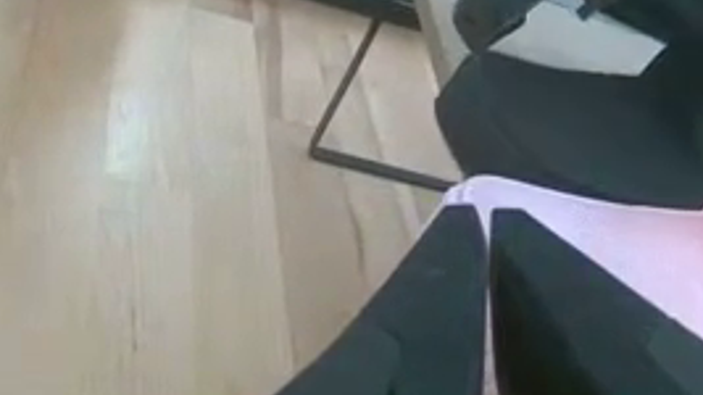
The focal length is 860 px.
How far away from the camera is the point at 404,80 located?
2.113 feet

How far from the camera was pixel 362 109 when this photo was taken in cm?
59.0

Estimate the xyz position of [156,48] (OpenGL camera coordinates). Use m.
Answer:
(-0.123, 0.095, -0.545)

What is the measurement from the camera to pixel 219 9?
609 millimetres

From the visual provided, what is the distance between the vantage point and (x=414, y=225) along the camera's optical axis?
52.2cm

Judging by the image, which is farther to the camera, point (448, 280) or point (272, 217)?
point (272, 217)

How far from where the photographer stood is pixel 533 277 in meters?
0.086

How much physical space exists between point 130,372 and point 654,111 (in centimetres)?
24.2

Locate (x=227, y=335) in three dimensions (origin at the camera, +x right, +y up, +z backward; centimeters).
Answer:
(-5.6, -6.3, -40.6)

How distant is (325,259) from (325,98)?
0.152 meters

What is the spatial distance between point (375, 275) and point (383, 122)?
0.148 metres

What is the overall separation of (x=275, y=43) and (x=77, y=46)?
14.5 cm

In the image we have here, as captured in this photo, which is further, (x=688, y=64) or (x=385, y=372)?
(x=688, y=64)

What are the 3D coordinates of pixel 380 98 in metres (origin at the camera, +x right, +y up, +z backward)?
(0.021, 0.071, -0.611)

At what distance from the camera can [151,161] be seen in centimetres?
46.9

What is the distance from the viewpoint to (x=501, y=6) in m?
0.310

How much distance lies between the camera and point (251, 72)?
56.8 cm

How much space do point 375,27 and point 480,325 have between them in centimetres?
59.1

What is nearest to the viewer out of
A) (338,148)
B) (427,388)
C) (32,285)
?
(427,388)

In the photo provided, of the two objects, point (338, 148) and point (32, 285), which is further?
point (338, 148)

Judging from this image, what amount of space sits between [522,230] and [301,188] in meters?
0.409

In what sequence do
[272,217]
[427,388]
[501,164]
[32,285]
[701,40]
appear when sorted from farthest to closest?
[272,217] > [32,285] > [701,40] > [501,164] > [427,388]

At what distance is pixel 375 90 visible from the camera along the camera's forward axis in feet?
2.013
